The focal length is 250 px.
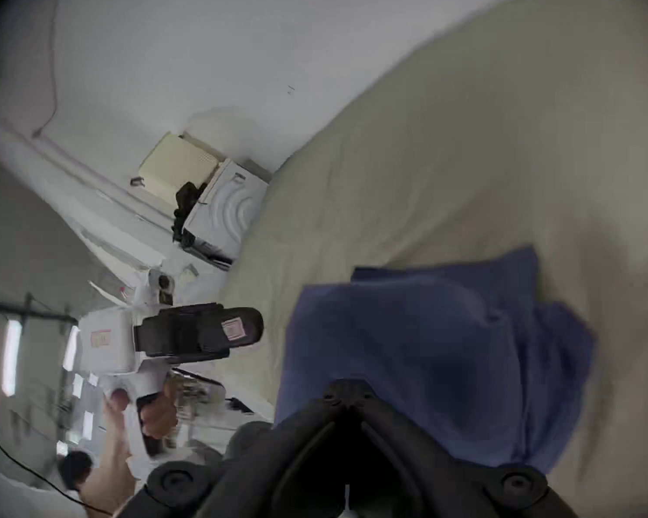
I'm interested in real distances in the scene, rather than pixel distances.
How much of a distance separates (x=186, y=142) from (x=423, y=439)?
188.1 centimetres

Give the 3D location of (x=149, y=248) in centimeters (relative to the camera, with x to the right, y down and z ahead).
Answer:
(-152.8, -10.9, 184.5)

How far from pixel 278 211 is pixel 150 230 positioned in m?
1.750

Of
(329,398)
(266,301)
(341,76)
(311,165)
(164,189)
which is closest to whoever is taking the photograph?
(329,398)

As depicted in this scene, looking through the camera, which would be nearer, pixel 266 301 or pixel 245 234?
pixel 266 301

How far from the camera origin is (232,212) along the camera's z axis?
135.5 cm

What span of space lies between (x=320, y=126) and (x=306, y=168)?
0.709 meters

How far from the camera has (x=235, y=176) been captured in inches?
56.21

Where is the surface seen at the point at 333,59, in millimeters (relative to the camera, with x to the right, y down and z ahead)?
(14, -873, 860)

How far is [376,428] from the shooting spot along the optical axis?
0.219ft

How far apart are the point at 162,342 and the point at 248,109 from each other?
1.397m

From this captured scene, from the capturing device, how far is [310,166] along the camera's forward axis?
0.644 m

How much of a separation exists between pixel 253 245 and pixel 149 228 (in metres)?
1.602

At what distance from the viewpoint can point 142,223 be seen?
1.787 metres

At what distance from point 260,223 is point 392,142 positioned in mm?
723

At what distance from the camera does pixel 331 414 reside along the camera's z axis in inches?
3.03

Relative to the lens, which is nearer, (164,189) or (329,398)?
(329,398)

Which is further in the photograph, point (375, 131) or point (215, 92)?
point (215, 92)

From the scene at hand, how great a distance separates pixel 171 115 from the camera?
4.268 feet

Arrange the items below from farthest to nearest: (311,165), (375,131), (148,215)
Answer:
(148,215) → (311,165) → (375,131)

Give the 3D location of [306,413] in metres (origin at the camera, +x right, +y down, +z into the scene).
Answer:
(-0.008, 0.055, 0.077)

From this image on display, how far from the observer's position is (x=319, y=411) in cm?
7.8

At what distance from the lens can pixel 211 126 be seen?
1366 mm
